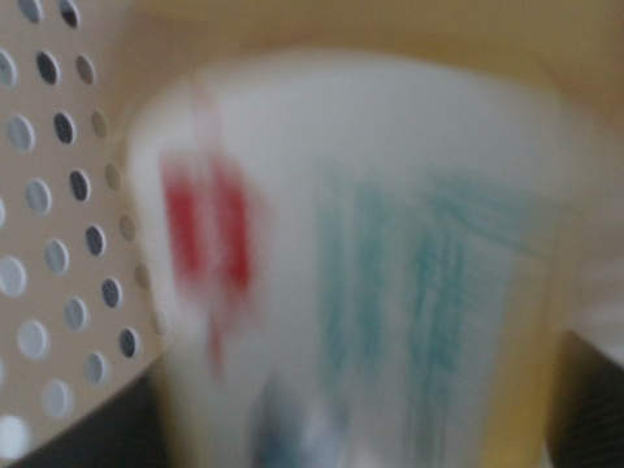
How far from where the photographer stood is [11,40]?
0.145 m

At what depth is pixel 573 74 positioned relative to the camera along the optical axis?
0.192 m

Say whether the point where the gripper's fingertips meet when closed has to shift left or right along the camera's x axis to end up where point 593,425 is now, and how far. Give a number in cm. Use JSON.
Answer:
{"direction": "right", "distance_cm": 3.2}

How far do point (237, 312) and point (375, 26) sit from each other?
0.368 feet

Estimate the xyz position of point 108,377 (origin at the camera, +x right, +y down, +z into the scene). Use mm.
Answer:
(-53, 38, 161)

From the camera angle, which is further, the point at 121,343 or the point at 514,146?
the point at 514,146

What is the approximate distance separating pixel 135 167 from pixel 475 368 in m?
0.132

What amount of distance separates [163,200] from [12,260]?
0.233 ft

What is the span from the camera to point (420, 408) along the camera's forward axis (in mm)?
199

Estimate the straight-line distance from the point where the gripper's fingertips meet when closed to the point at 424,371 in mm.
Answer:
88

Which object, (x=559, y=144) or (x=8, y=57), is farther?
(x=559, y=144)

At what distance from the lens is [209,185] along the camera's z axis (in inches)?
8.47

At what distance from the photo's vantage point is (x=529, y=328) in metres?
0.199

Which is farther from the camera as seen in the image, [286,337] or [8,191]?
[286,337]

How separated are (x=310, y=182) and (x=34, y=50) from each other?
3.81 inches

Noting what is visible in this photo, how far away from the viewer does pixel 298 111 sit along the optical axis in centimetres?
21.4

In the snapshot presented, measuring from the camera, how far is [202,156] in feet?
0.694

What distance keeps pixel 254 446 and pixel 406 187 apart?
0.101 metres

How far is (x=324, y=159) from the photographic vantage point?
215 millimetres

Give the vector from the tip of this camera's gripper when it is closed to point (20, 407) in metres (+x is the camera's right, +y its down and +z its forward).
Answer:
(-0.075, 0.008, 0.012)

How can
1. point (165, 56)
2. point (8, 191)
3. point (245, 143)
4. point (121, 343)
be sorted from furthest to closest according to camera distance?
point (245, 143) > point (165, 56) > point (121, 343) > point (8, 191)

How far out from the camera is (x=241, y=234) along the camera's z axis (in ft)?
0.722

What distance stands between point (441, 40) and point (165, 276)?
0.123 metres

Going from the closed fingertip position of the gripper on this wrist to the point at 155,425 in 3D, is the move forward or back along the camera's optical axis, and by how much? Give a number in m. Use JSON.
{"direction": "back", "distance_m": 0.024}

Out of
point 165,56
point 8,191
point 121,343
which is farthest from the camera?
point 165,56

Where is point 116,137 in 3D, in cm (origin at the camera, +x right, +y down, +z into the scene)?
(-5.9, -2.9, 18.5)

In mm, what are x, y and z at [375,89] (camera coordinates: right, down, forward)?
(22, -51, 208)
